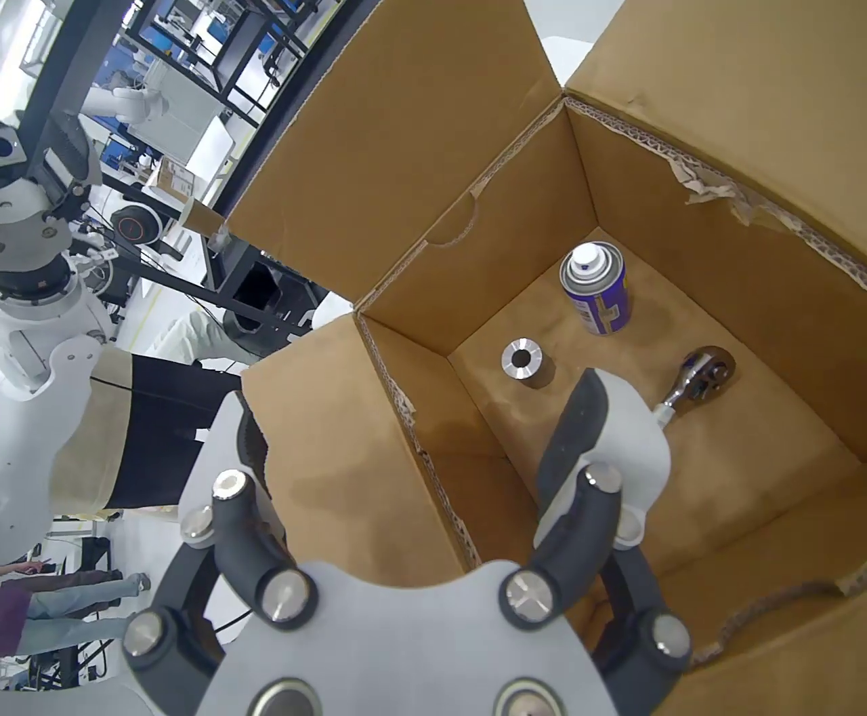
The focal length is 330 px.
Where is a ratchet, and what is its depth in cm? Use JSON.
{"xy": [702, 375], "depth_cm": 24.0}
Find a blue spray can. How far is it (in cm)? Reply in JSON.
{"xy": [599, 292], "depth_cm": 23.2}
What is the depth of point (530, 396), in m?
0.339
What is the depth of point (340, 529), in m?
0.209
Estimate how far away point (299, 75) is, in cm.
69.0
